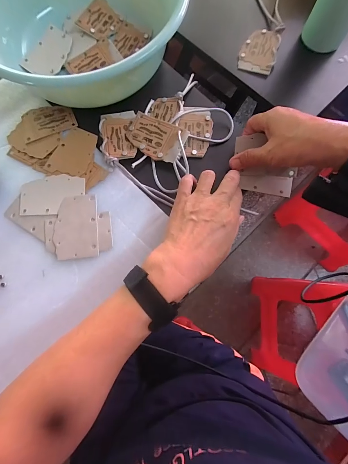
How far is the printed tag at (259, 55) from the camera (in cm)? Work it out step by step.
Opposite edges: (264, 29), (253, 73)
Actual size ≈ 7.4 cm
Apparent size = √((264 − 253)² + (73 − 29)²) = 45 px
Focal length ≈ 240 px
Depth = focal length × actual size ÷ apparent size = 240 × 7.4 ÷ 45 = 39.5 cm
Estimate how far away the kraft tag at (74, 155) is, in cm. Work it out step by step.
Opposite edges: (82, 129), (52, 173)
Actual size ≈ 7.6 cm
Apparent size = √((82 − 52)² + (173 − 129)²) = 53 px
Depth = focal length × actual size ÷ apparent size = 240 × 7.6 ÷ 53 = 34.4 cm
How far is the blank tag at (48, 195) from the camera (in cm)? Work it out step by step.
Opposite edges: (20, 194), (85, 193)
Actual size ≈ 8.9 cm
Apparent size = √((85 − 20)² + (194 − 193)²) = 65 px
Depth = focal length × actual size ÷ apparent size = 240 × 8.9 ÷ 65 = 32.9 cm
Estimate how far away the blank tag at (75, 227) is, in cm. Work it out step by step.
Opposite edges: (75, 196), (75, 259)
Actual size ≈ 8.4 cm
Apparent size = 259 − 196 = 63 px
Depth = focal length × actual size ÷ apparent size = 240 × 8.4 ÷ 63 = 32.0 cm
